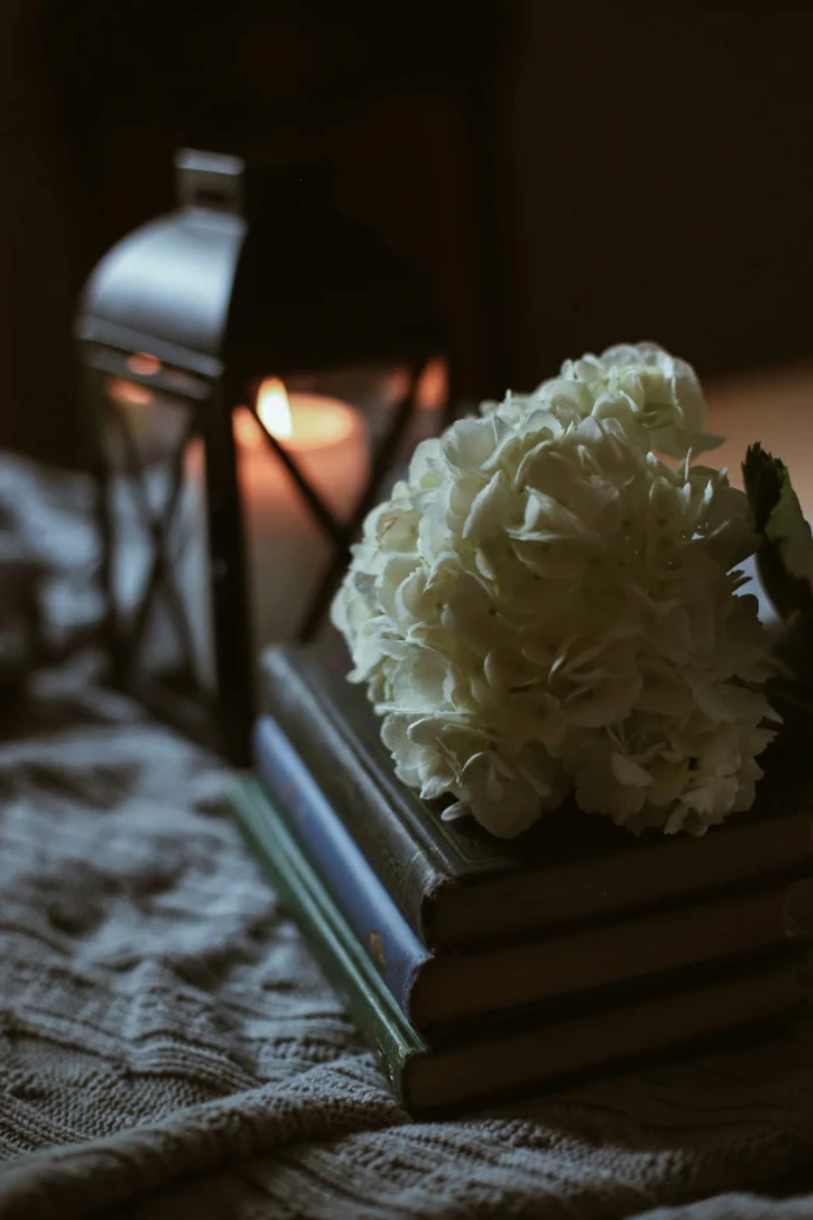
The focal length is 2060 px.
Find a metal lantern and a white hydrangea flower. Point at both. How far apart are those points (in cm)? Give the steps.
Metal lantern: at (245, 427), depth ≈ 82.9 cm
White hydrangea flower: at (567, 606), depth ≈ 62.3 cm
Gap in the image plane ≈ 13.5 cm
Depth gap = 82.9 - 62.3 = 20.6 cm
Distance = √(gap in the image plane² + depth gap²) = √(13.5² + 20.6²) = 24.6 cm
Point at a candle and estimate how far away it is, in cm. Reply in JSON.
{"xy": [279, 510], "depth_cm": 85.7}
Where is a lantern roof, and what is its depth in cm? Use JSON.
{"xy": [257, 279], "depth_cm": 82.2}
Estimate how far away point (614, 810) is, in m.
0.632
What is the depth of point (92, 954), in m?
0.742
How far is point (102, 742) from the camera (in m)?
0.908
